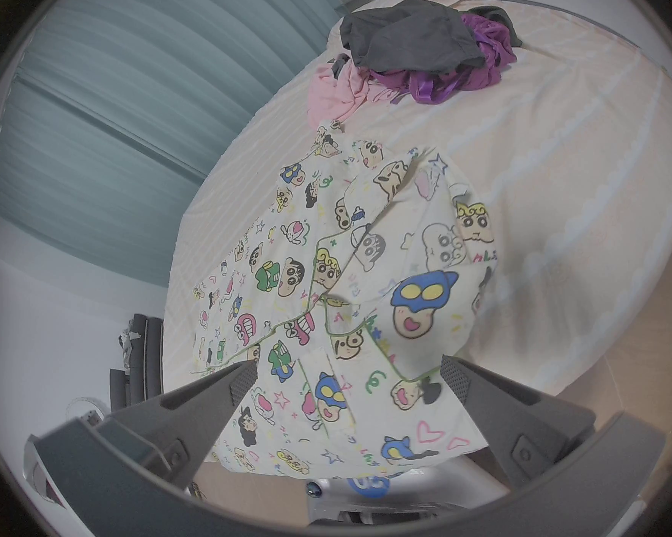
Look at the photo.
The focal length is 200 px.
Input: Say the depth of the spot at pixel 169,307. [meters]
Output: 0.760 meters
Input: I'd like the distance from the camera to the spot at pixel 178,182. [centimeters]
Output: 122.4 centimeters
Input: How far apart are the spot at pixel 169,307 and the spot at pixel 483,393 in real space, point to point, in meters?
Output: 1.113 meters
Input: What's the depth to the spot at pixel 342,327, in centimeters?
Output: 18.8 centimeters
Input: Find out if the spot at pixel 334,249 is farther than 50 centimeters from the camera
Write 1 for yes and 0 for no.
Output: 0
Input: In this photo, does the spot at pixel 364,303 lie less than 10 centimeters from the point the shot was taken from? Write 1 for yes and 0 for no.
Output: 0
